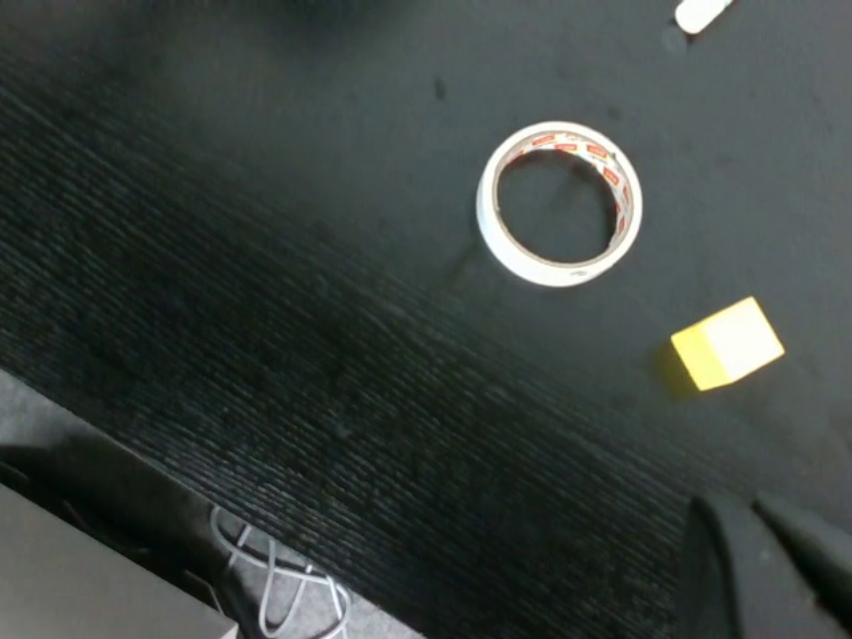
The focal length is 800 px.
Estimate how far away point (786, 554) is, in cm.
9.3
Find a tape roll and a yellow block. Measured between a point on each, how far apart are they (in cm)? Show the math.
Tape roll: at (495, 220), depth ≈ 44.7 cm
Yellow block: at (728, 341), depth ≈ 43.9 cm
Difference across the image ≈ 14.2 cm
Depth difference = 44.7 − 43.9 = 0.8 cm
Distance = √(difference across the image² + depth difference²) = √(14.2² + 0.8²) = 14.2 cm
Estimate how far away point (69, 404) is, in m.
0.407
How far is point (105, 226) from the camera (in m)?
0.431
